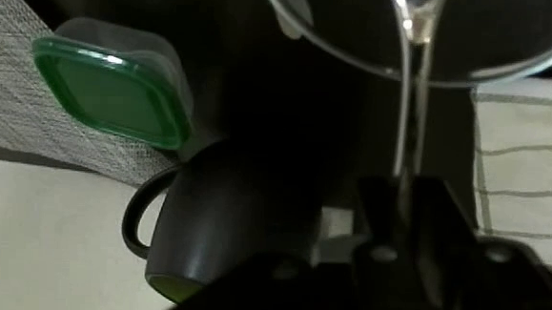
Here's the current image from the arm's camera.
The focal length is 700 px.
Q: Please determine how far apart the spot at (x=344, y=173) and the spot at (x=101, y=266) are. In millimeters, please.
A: 238
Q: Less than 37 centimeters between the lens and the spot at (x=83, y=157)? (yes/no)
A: No
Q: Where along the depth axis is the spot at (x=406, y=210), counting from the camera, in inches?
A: 6.2
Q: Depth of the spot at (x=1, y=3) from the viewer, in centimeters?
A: 40.9
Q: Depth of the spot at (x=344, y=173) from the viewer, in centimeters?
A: 46.8
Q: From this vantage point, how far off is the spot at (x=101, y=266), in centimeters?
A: 58.4
